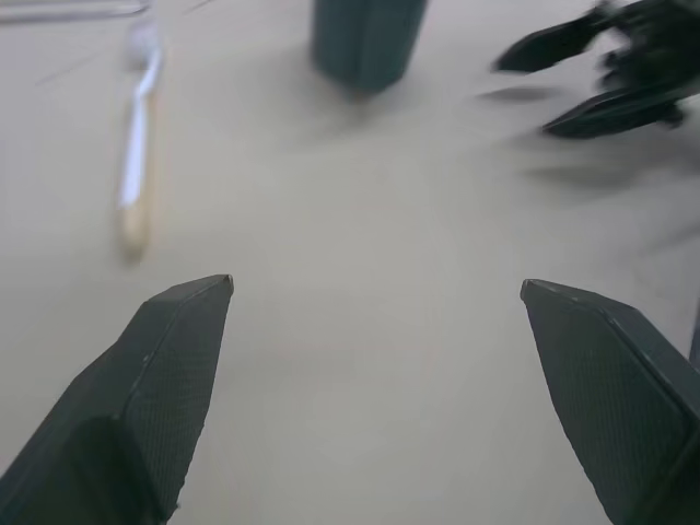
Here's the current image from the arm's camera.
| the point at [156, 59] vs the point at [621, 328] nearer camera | point at [621, 328] |
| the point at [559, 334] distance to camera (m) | 0.086 |
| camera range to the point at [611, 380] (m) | 0.069 |
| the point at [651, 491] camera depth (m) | 0.061 |
